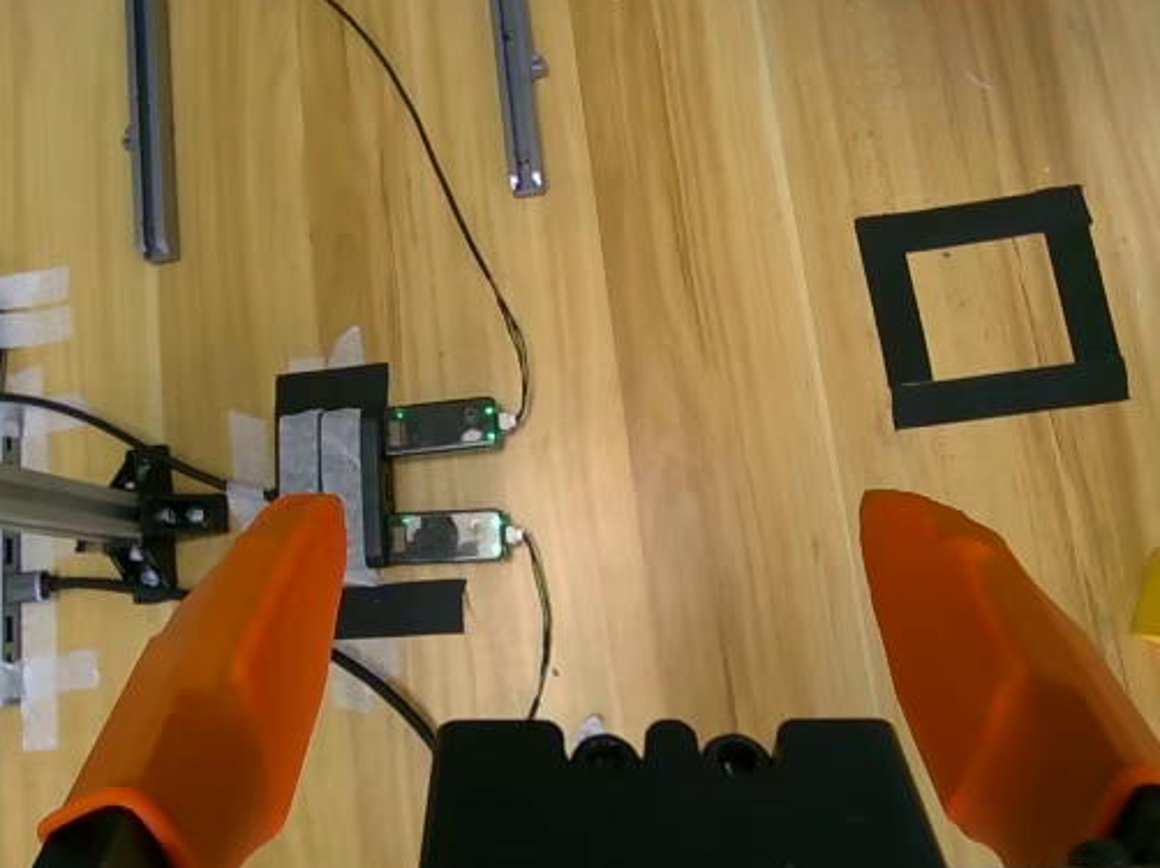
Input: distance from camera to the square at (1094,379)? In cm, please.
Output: 39.8 cm
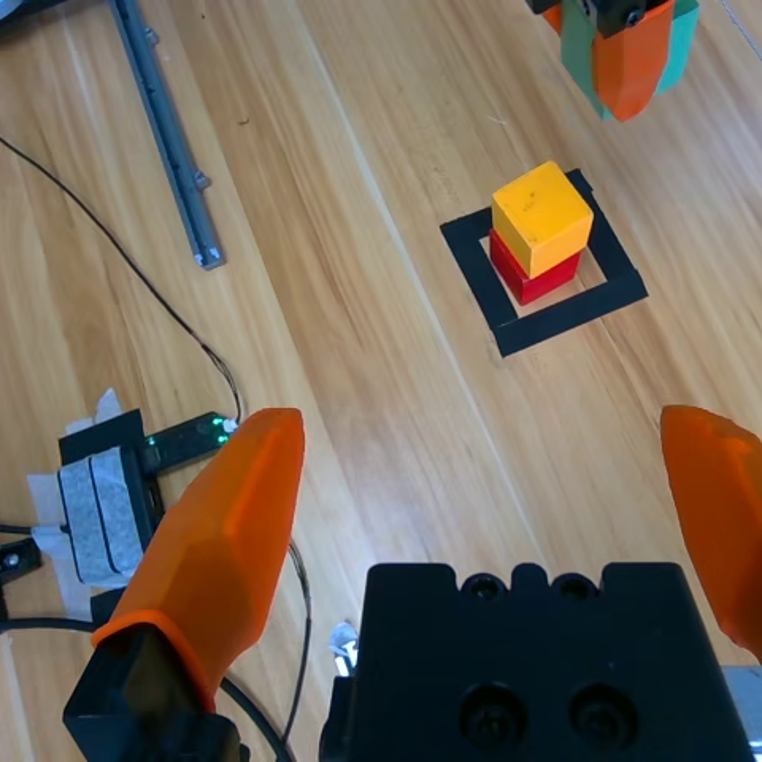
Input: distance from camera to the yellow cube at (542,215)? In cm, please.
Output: 33.0 cm
